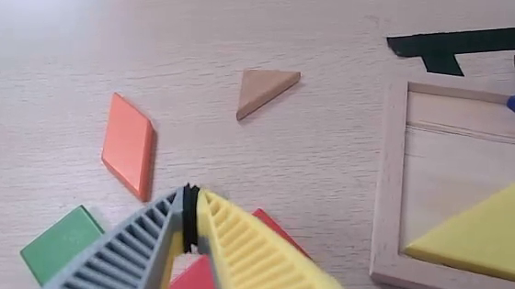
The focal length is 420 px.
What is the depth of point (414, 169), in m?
0.21
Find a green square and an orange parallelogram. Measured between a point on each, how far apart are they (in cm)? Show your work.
Green square: pixel (62, 244), depth ≈ 20.1 cm
Orange parallelogram: pixel (129, 145), depth ≈ 22.9 cm
Difference across the image ≈ 5.3 cm
Depth difference = 22.9 - 20.1 = 2.8 cm
Distance = √(difference across the image² + depth difference²) = √(5.3² + 2.8²) = 6.0 cm
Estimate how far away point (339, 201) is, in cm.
20.6
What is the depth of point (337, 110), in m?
0.24
